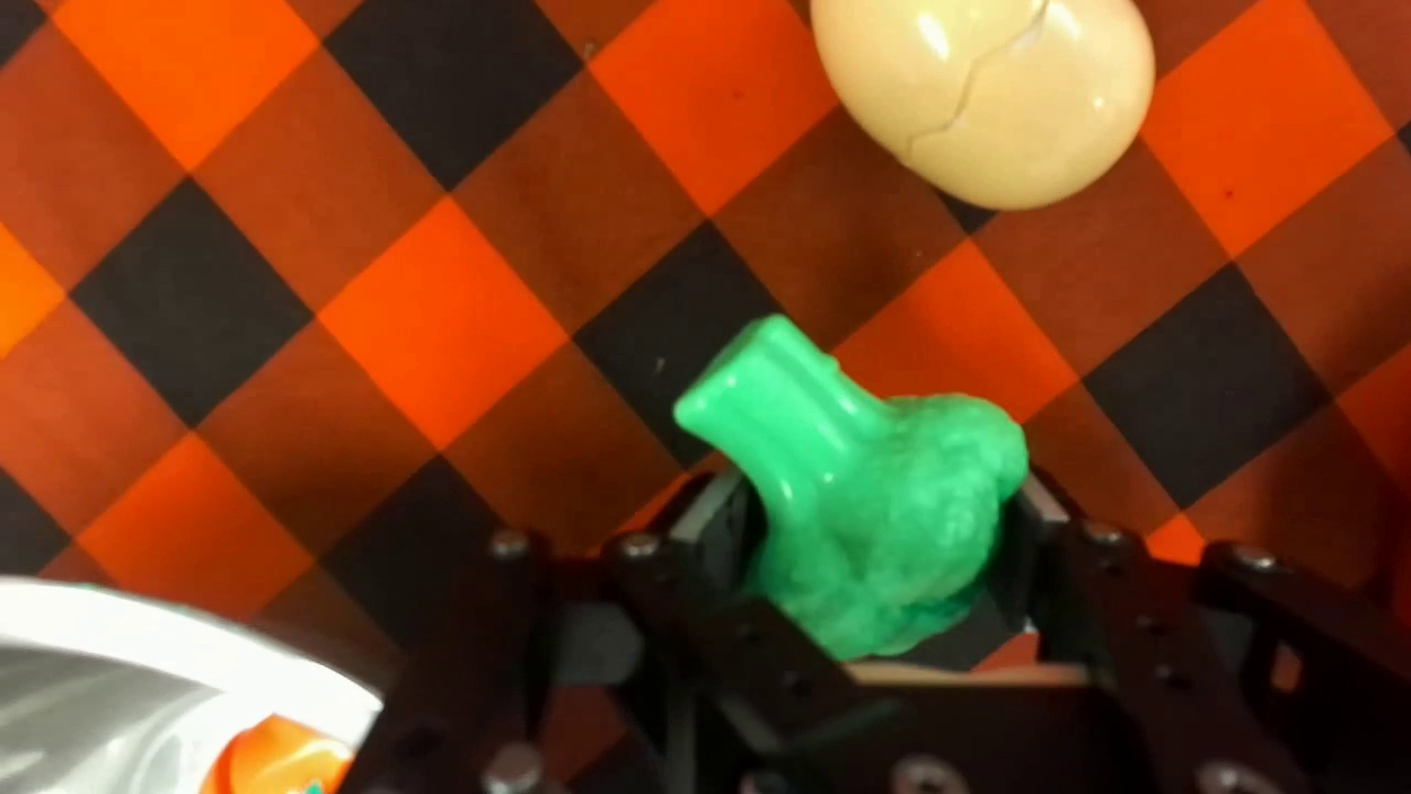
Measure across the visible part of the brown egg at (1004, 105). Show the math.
Actual span ≈ 5.2 cm
Edges: (844, 105), (1149, 105)
Span in pixels = 1149 − 844 = 305 px
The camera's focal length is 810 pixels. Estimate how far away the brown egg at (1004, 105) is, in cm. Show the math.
Depth = focal length × actual span / span in pixels = 810 × 5.2 / 305 = 13.8 cm
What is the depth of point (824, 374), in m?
0.15
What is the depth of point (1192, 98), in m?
0.17
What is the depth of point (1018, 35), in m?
0.13
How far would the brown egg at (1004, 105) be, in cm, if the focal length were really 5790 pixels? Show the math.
Depth = focal length × actual span / span in pixels = 5790 × 5.2 / 305 = 98.7 cm
